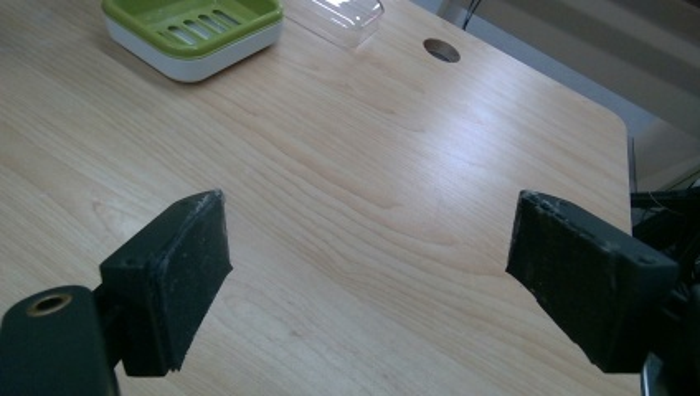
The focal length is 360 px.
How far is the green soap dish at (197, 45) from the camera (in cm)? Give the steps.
True size ≈ 12.8 cm
Edge pixels: (116, 41), (276, 41)
Size in pixels = 276 − 116 = 160 px
Distance from the camera = focal length × true size ÷ size in pixels = 360 × 12.8 ÷ 160 = 28.8 cm
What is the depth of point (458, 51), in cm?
44.9
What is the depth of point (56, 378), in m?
0.046
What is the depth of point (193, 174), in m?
0.241
